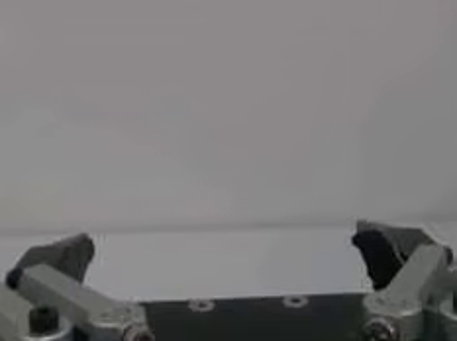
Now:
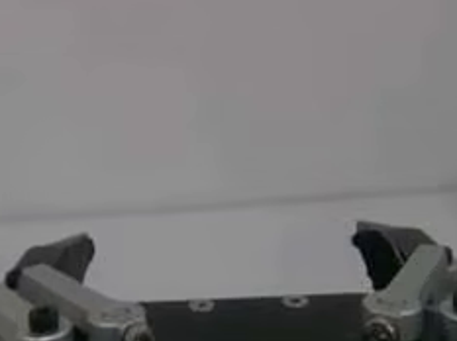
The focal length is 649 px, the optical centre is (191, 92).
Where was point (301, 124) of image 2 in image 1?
[287, 149]
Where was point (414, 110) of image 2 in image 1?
[399, 140]
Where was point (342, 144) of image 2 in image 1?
[327, 170]
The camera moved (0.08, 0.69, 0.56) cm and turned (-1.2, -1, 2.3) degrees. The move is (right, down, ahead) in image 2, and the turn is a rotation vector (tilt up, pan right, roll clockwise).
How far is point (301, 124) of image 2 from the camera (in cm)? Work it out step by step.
Same point in image 1: (287, 149)
Lens distortion: small
Corrected for the turn = (287, 149) rotated by (1.2, 1, -2.3) degrees = (300, 131)
Disparity in y = 131 - 124 = 7 px, too small to triangulate
Depth ≈ 58.8 cm
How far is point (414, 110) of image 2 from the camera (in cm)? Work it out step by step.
Same point in image 1: (399, 140)
Lens distortion: small
Corrected for the turn = (399, 140) rotated by (1.2, 1, -2.3) degrees = (413, 118)
Disparity in y = 118 - 110 = 8 px, too small to triangulate
Depth ≈ 57.4 cm
